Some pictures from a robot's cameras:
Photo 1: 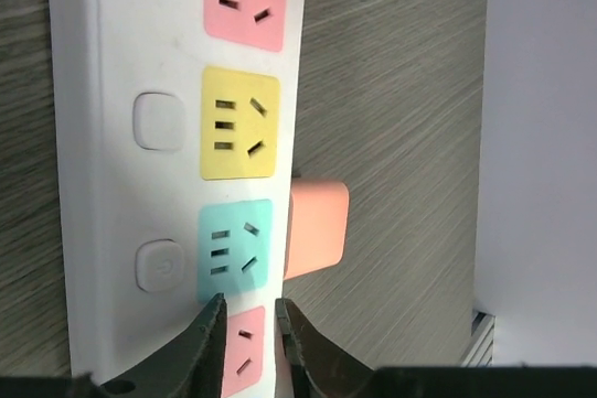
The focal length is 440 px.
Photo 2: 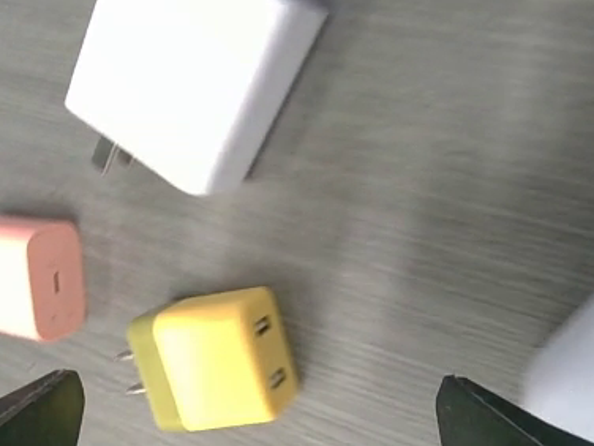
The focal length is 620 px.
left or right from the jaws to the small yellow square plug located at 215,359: left
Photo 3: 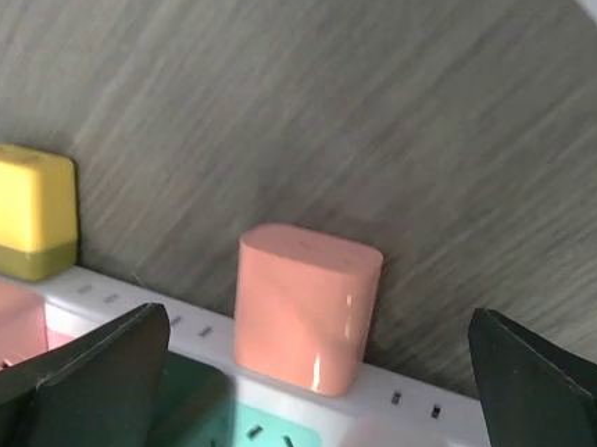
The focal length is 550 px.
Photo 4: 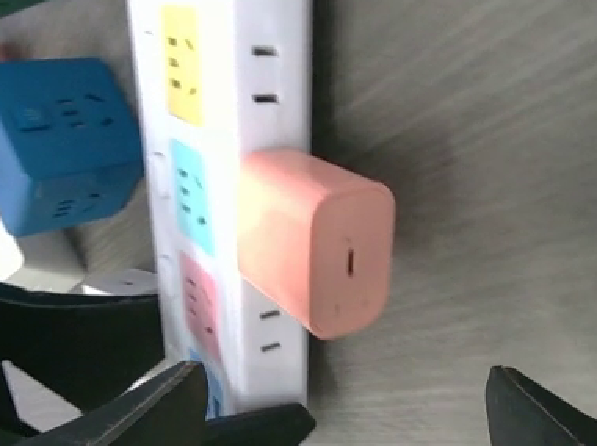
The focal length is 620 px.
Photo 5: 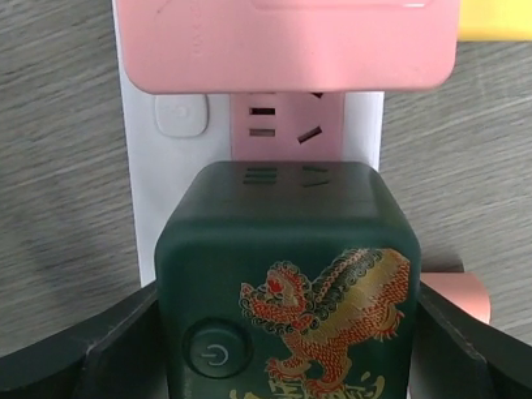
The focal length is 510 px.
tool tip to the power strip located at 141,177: 6 centimeters
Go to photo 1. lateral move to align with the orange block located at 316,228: right: 3 centimeters
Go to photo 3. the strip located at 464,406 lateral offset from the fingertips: right: 5 centimeters
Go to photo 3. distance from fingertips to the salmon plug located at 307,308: 1 centimeter
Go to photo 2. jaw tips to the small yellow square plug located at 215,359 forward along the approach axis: 3 centimeters
